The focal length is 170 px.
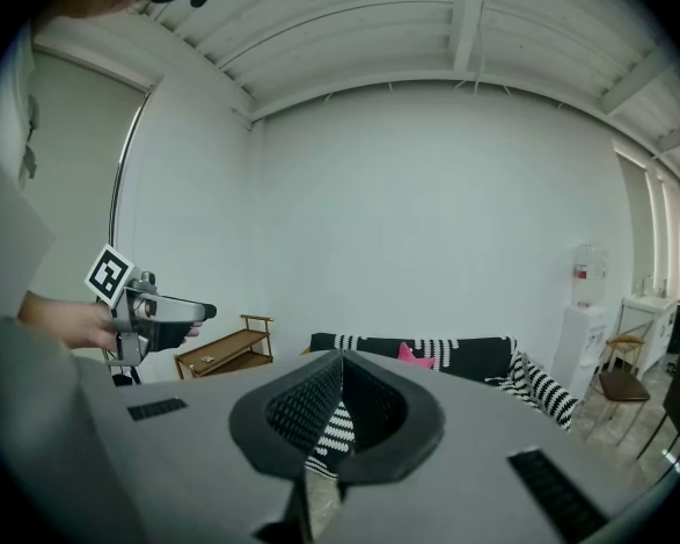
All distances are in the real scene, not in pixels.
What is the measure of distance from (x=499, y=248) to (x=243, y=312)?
2.150 metres

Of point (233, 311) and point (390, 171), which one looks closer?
point (390, 171)

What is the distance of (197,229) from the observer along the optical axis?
108.9 cm

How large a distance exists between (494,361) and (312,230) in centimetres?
168.7

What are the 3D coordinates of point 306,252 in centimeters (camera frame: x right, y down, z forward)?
(-27.2, -15.9, 142.7)

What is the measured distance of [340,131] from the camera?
1.282 meters

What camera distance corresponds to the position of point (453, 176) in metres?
1.063

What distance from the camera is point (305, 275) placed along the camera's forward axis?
4.735 feet

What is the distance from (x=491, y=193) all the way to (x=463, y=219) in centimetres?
31.6

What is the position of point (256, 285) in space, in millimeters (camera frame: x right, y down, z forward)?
(-777, 131, 1584)

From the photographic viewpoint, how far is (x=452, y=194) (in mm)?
1078

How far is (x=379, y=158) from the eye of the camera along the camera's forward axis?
121.2cm

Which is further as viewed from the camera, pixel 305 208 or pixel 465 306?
pixel 305 208

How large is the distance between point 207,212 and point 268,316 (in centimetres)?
102.0

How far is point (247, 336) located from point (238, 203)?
116.7cm

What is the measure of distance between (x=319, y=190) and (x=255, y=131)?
1091 mm

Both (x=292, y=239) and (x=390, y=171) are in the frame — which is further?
(x=292, y=239)

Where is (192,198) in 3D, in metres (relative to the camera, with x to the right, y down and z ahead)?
(-1.064, -0.522, 1.026)

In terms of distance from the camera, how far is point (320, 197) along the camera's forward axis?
4.484 feet

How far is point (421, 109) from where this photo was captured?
42.40 inches

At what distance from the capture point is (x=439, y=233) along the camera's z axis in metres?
1.125
